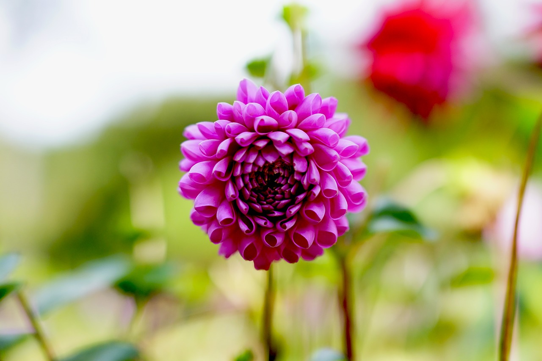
To grasp the stem of dahlia near (268, 316), what opening width is needed?
0.4 cm

Checking: how far is the flower petal spiral near (274, 175) from the green leaf near (81, 283)?
Best guess: 18.1 cm.

Give your best guess for how wide the flower petal spiral near (274, 175) is.
Something like 7.9 cm.

What depth does the camera see the stem of dahlia near (268, 316) at?
30.1 cm from the camera.

Please compare the green leaf near (81, 283) and the flower petal spiral near (274, 175) and say which is nearer to the camera.
The flower petal spiral is closer to the camera.

